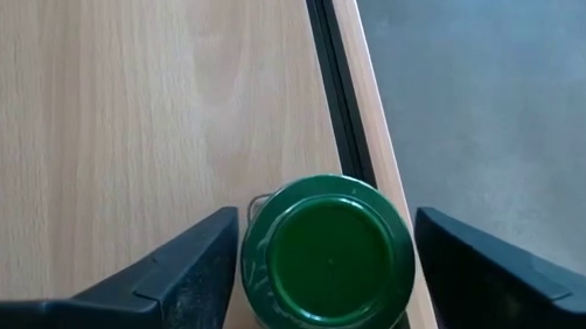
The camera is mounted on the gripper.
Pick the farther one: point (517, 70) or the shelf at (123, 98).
point (517, 70)
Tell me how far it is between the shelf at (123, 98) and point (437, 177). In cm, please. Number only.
101.9
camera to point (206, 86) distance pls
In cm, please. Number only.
21.5
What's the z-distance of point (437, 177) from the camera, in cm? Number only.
108.9
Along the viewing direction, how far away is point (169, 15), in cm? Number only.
22.2
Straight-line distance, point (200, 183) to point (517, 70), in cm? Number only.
127.7
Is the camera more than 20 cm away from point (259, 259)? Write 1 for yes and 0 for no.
0
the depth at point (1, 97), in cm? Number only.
20.5
